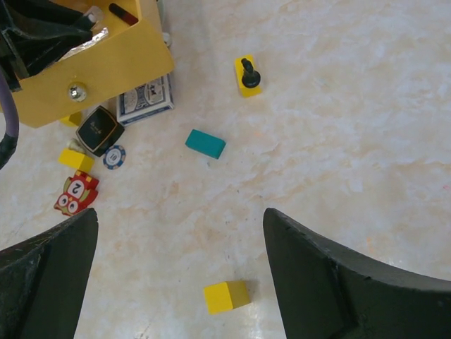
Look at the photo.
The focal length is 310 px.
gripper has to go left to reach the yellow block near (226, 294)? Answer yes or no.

no

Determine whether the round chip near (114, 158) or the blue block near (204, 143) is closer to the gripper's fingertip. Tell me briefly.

The nearer one: the blue block.

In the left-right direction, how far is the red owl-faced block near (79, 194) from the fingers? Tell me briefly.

Close to 159 mm to the left.

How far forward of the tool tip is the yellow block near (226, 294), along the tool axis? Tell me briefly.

I'd say 13 mm.

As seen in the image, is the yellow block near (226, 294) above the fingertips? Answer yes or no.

No.

